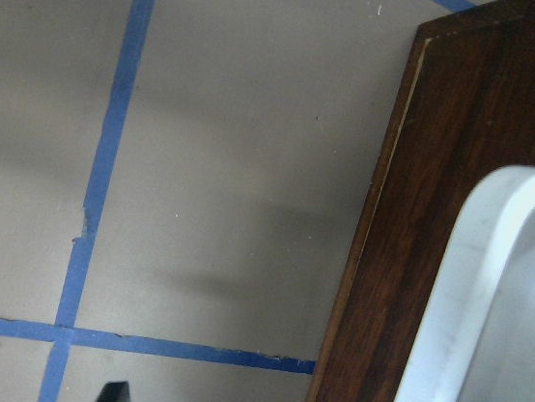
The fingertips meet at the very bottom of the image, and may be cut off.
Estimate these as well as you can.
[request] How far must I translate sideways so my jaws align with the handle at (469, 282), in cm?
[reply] For the handle at (469, 282): 6.2 cm right.
